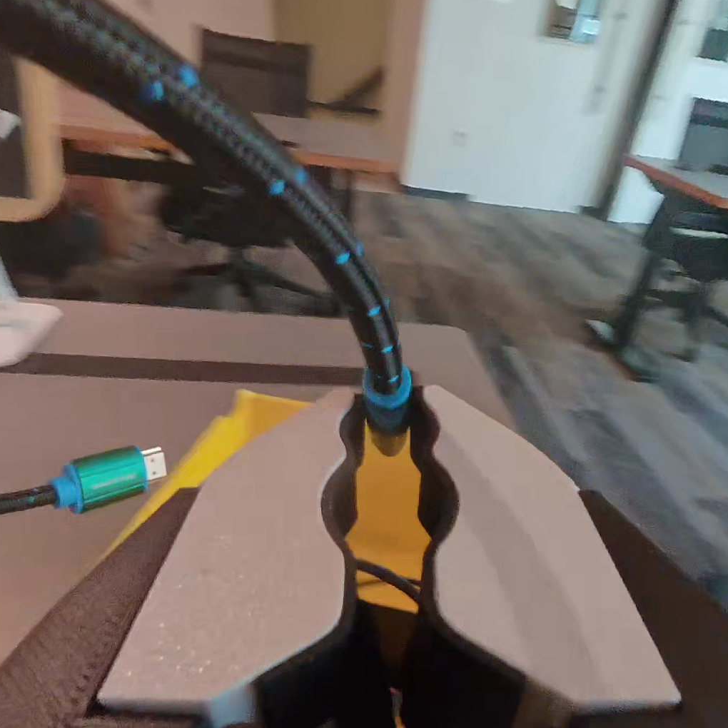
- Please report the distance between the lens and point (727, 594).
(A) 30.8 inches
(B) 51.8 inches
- B
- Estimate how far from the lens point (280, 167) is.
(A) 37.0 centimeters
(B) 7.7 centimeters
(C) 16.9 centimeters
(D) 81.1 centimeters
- B
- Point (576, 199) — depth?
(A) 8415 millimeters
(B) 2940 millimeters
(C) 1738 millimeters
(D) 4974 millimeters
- D
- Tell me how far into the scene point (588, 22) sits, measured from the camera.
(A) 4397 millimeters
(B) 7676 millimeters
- A
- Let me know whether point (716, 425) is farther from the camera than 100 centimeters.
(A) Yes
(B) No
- A
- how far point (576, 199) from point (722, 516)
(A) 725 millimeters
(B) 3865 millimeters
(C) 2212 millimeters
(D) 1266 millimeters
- B
